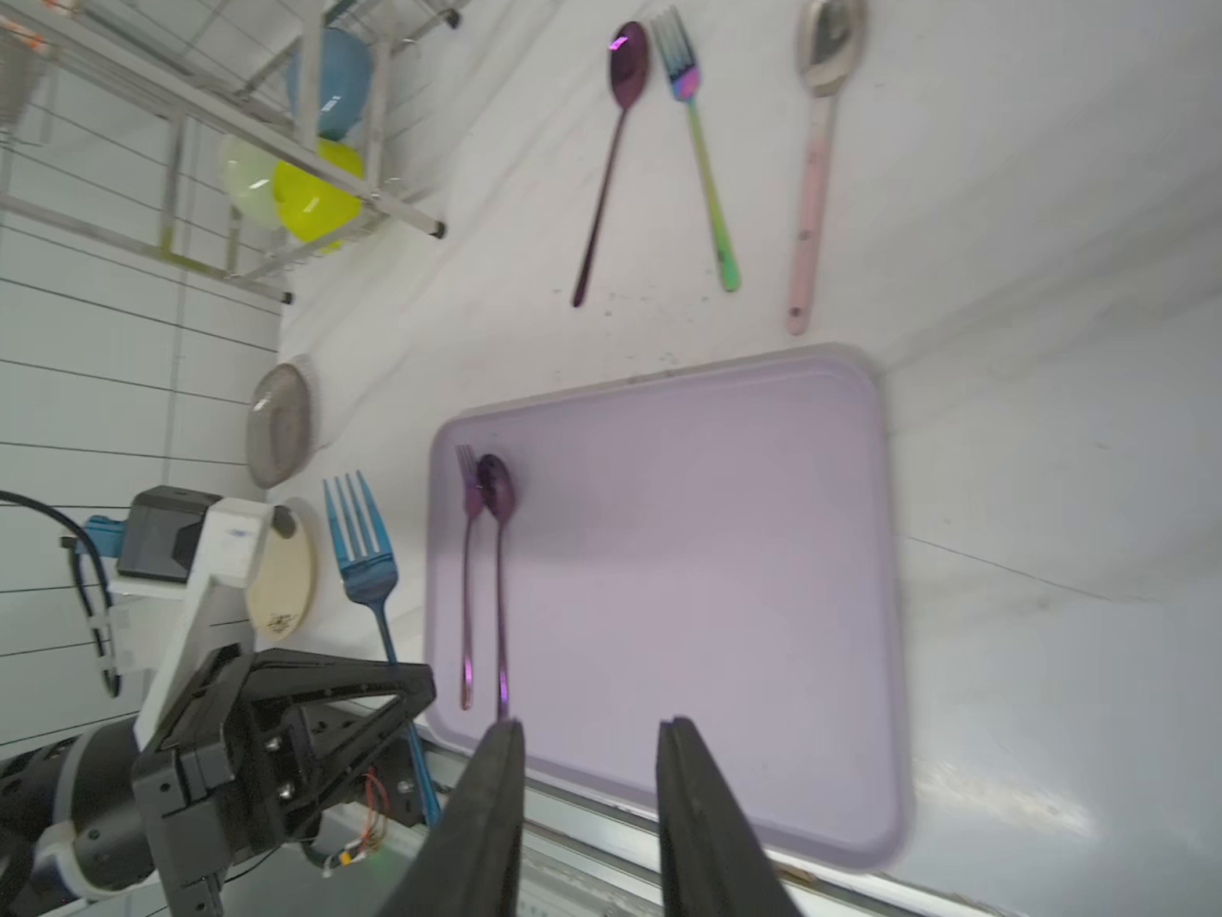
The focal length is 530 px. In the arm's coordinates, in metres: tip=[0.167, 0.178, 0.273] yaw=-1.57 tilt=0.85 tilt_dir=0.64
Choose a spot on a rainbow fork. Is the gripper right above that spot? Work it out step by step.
Rainbow fork: pixel (705, 171)
Where the gripper would land: (849, 613)
Offset right in the image ≈ -0.076 m
Offset up in the image ≈ 0.292 m
Image right, in the arm's axes = (cos(yaw), sin(yaw)) = (cos(-1.57), sin(-1.57)) = (0.001, -1.000)
Image up, in the arm's axes = (-sin(yaw), cos(yaw)) = (1.000, 0.001)
Move = offset right × image right + offset up × image up = -0.076 × (0.001, -1.000) + 0.292 × (1.000, 0.001) = (0.292, 0.076) m
Goal = tip + move = (0.167, 0.178) + (0.292, 0.076) = (0.459, 0.254) m
Distance to move = √(0.292² + 0.076²) = 0.302 m
Lined up (within 0.02 m)? 0.302 ≥ 0.02, so no
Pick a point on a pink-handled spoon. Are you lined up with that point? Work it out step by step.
Pink-handled spoon: pixel (813, 179)
Where the gripper would land: (849, 613)
Offset right in the image ≈ -0.002 m
Offset up in the image ≈ 0.255 m
Image right, in the arm's axes = (cos(yaw), sin(yaw)) = (cos(-1.57), sin(-1.57)) = (0.001, -1.000)
Image up, in the arm's axes = (-sin(yaw), cos(yaw)) = (1.000, 0.001)
Move = offset right × image right + offset up × image up = -0.002 × (0.001, -1.000) + 0.255 × (1.000, 0.001) = (0.255, 0.002) m
Goal = tip + move = (0.167, 0.178) + (0.255, 0.002) = (0.422, 0.180) m
Distance to move = √(0.255² + 0.002²) = 0.255 m
Lined up (within 0.02 m)? 0.255 ≥ 0.02, so no
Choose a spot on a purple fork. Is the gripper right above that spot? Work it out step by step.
Purple fork: pixel (470, 489)
Where the gripper would land: (849, 613)
Offset right in the image ≈ -0.309 m
Offset up in the image ≈ 0.083 m
Image right, in the arm's axes = (cos(yaw), sin(yaw)) = (cos(-1.57), sin(-1.57)) = (0.001, -1.000)
Image up, in the arm's axes = (-sin(yaw), cos(yaw)) = (1.000, 0.001)
Move = offset right × image right + offset up × image up = -0.309 × (0.001, -1.000) + 0.083 × (1.000, 0.001) = (0.083, 0.309) m
Goal = tip + move = (0.167, 0.178) + (0.083, 0.309) = (0.250, 0.487) m
Distance to move = √(0.083² + 0.309²) = 0.320 m
Lined up (within 0.02 m)? 0.320 ≥ 0.02, so no
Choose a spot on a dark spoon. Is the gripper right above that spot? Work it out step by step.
Dark spoon: pixel (609, 179)
Where the gripper would land: (849, 613)
Offset right in the image ≈ -0.161 m
Offset up in the image ≈ 0.318 m
Image right, in the arm's axes = (cos(yaw), sin(yaw)) = (cos(-1.57), sin(-1.57)) = (0.001, -1.000)
Image up, in the arm's axes = (-sin(yaw), cos(yaw)) = (1.000, 0.001)
Move = offset right × image right + offset up × image up = -0.161 × (0.001, -1.000) + 0.318 × (1.000, 0.001) = (0.318, 0.161) m
Goal = tip + move = (0.167, 0.178) + (0.318, 0.161) = (0.485, 0.339) m
Distance to move = √(0.318² + 0.161²) = 0.356 m
Lined up (within 0.02 m)? 0.356 ≥ 0.02, so no
